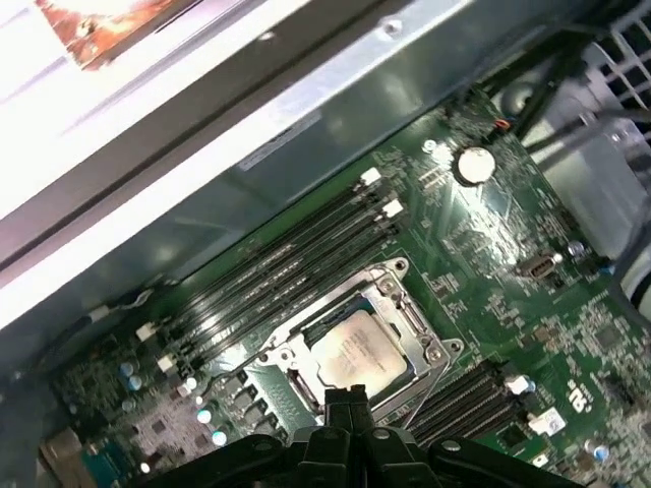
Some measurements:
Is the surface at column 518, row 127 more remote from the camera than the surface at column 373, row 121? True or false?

true

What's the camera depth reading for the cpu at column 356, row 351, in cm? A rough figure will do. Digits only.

22

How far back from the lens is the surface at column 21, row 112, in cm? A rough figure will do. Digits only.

26

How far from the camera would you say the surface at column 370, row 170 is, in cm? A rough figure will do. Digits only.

21

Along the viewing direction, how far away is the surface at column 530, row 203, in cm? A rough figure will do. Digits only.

23

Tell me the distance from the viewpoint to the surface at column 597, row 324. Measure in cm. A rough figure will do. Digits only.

23

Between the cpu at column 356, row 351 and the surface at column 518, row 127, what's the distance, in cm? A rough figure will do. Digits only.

16

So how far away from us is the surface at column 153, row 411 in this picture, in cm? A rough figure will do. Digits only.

23

